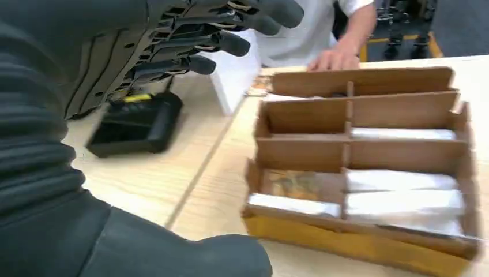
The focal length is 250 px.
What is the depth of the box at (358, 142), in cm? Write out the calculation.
True size ~ 19.8 cm
Opposite edges: (356, 71), (362, 259)
Size in pixels = sqrt((362 - 356)**2 + (259 - 71)**2) = 188 px
Distance from the camera = focal length * true size / size in pixels = 250 * 19.8 / 188 = 26.3 cm
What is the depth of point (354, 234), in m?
0.227
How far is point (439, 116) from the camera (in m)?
0.255
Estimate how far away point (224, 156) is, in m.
0.424
